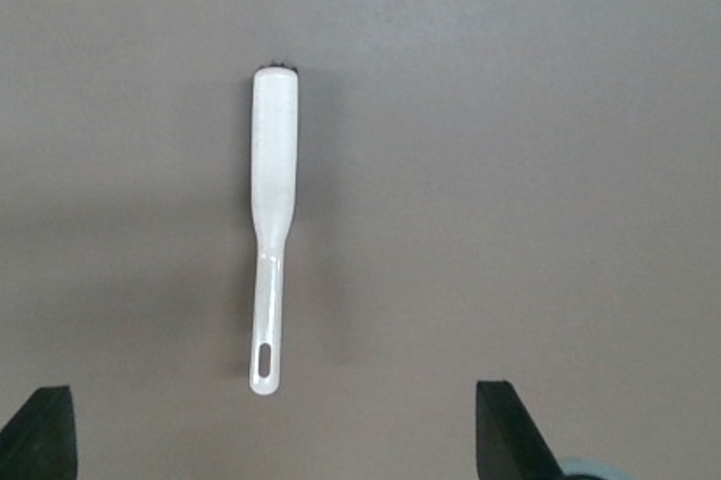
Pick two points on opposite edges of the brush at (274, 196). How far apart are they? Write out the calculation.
Actual size ≈ 26.7 cm
Opposite edges: (274, 65), (274, 391)
Size in the image = 391 - 65 = 326 px
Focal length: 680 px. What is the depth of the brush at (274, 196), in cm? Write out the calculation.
Depth = focal length × actual size / size in the image = 680 × 26.7 / 326 = 55.7 cm
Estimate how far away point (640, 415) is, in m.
0.65
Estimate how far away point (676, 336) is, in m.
0.64
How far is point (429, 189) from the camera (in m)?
0.63
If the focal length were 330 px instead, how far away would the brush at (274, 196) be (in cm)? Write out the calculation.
Depth = focal length × actual size / size in the image = 330 × 26.7 / 326 = 27.0 cm
